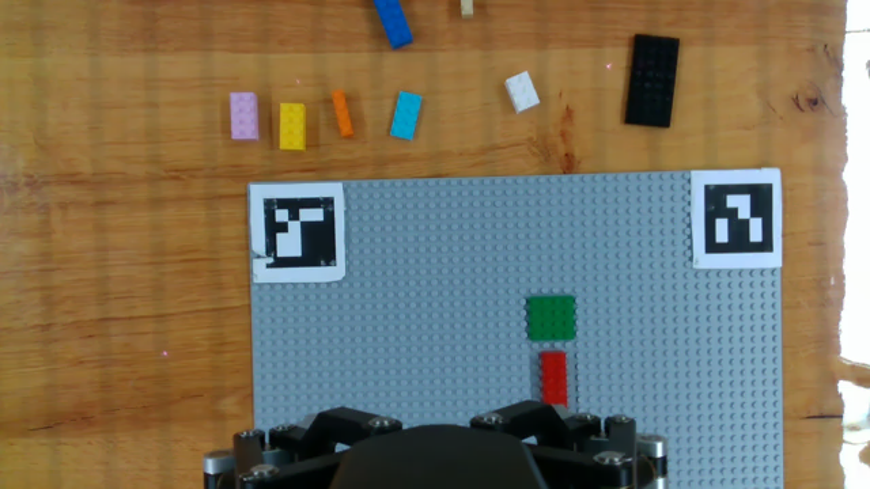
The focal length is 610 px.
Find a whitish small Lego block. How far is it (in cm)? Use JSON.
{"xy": [521, 88], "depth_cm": 43.8}
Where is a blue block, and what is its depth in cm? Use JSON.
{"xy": [409, 102], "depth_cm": 43.9}
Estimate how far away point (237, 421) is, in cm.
44.5
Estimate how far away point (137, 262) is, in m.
0.441
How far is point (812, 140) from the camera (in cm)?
44.9
